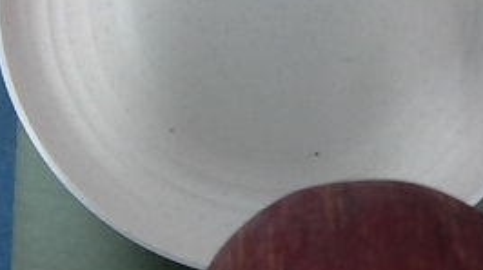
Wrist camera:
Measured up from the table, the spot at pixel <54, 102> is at 0.016 metres.
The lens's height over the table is 0.319 metres.
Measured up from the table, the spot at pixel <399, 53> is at 0.000 metres.
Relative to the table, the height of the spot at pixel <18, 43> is 0.021 metres.
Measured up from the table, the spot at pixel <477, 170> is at 0.025 metres.
